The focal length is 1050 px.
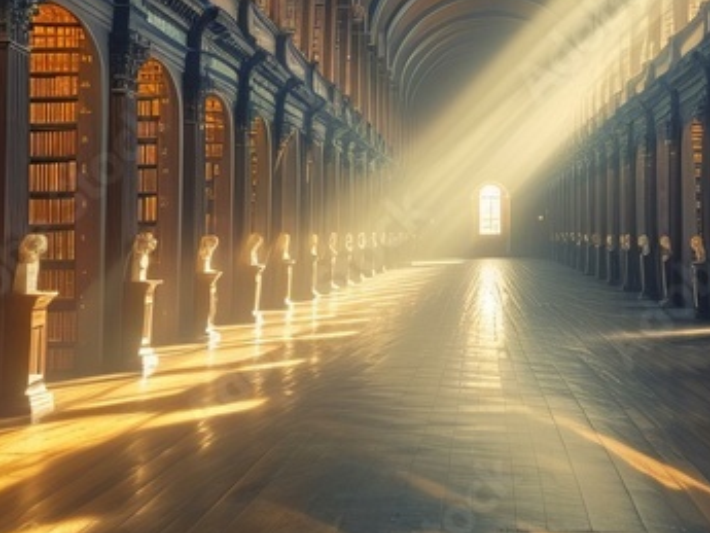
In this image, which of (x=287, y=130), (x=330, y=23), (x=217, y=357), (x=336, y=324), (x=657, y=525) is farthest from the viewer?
(x=330, y=23)

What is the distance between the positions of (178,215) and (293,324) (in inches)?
141

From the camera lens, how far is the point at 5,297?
312 inches

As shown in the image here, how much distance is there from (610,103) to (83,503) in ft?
67.4

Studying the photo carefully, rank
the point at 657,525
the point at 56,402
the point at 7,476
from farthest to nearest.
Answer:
1. the point at 56,402
2. the point at 7,476
3. the point at 657,525

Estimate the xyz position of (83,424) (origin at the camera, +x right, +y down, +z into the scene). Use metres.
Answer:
(-1.78, 1.04, 7.42)

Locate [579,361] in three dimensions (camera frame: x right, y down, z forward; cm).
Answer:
(221, 92, 1012)

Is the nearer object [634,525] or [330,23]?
[634,525]

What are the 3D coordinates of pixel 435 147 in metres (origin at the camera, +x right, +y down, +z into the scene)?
(3.55, -5.16, 44.70)

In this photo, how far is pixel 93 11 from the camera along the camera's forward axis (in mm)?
9609

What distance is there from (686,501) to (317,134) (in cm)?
1661

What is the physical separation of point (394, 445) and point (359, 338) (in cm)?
629

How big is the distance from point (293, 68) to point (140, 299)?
27.7ft

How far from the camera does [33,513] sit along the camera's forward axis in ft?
16.7

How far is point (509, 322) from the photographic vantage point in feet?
47.7

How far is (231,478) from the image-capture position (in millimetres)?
5585

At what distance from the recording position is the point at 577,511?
15.4ft

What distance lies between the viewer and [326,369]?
9.82m

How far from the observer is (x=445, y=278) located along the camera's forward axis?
27127mm

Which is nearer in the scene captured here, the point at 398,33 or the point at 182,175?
the point at 182,175

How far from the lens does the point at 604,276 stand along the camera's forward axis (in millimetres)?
24154

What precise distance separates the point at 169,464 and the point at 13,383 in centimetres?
237

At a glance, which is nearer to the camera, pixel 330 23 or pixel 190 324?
pixel 190 324
